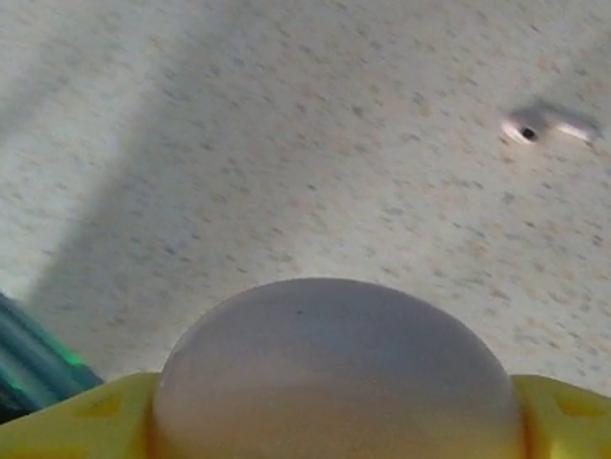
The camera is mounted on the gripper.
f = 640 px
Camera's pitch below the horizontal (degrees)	60°
